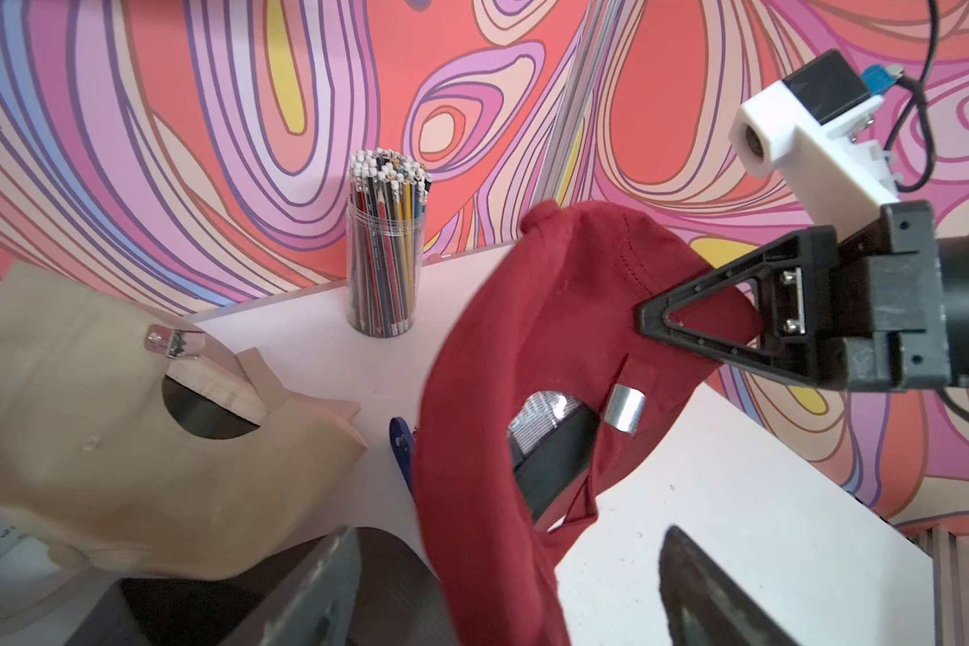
To grasp the buckle at (625, 409), the jaws have to slide right.
The remaining forward travel before the fingers are even with the buckle at (625, 409) is 0.09 meters.
